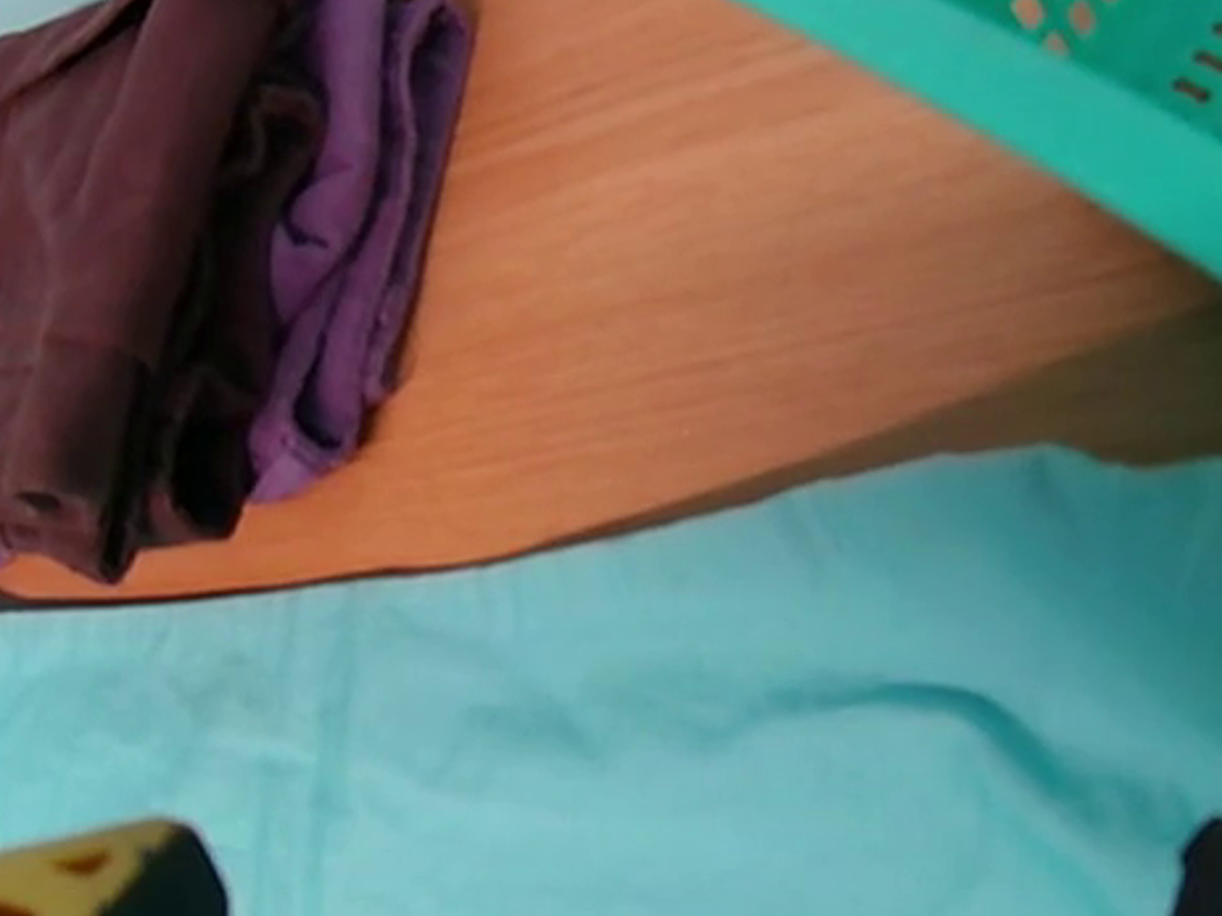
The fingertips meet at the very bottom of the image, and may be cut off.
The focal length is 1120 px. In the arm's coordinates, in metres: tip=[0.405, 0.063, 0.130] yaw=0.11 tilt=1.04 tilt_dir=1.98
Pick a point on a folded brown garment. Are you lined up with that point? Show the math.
Folded brown garment: pixel (69, 238)
Going straight down, the gripper lands at: (1011, 882)
Offset right in the image ≈ -0.207 m
Offset up in the image ≈ 0.153 m
Image right, in the arm's axes = (cos(yaw), sin(yaw)) = (cos(0.11), sin(0.11)) = (0.994, 0.110)
Image up, in the arm's axes = (-sin(yaw), cos(yaw)) = (-0.110, 0.994)
Move = offset right * image right + offset up * image up = -0.207 * (0.994, 0.110) + 0.153 * (-0.110, 0.994) = (-0.223, 0.129) m
Goal = tip + move = (0.405, 0.063) + (-0.223, 0.129) = (0.182, 0.192) m
Distance to move = sqrt((-0.223)^2 + 0.129^2) = 0.258 m
Lined up (within 0.02 m)? 0.258 >= 0.02, so no
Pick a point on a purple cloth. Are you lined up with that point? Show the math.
Purple cloth: pixel (365, 183)
Going straight down, the gripper lands at: (1011, 882)
Offset right in the image ≈ -0.153 m
Offset up in the image ≈ 0.188 m
Image right, in the arm's axes = (cos(yaw), sin(yaw)) = (cos(0.11), sin(0.11)) = (0.994, 0.110)
Image up, in the arm's axes = (-sin(yaw), cos(yaw)) = (-0.110, 0.994)
Move = offset right * image right + offset up * image up = -0.153 * (0.994, 0.110) + 0.188 * (-0.110, 0.994) = (-0.173, 0.170) m
Goal = tip + move = (0.405, 0.063) + (-0.173, 0.170) = (0.232, 0.233) m
Distance to move = sqrt((-0.173)^2 + 0.170^2) = 0.243 m
Lined up (within 0.02 m)? 0.243 >= 0.02, so no
